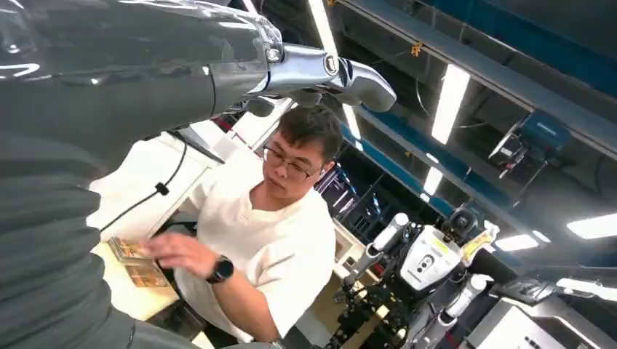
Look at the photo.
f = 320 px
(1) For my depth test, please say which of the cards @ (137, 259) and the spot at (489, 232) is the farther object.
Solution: The spot at (489, 232).
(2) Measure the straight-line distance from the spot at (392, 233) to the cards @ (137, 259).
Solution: 1.59 m.
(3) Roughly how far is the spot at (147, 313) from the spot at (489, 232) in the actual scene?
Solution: 1.83 m.
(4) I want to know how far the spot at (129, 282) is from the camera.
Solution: 0.54 m.
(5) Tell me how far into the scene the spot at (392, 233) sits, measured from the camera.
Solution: 1.94 m.
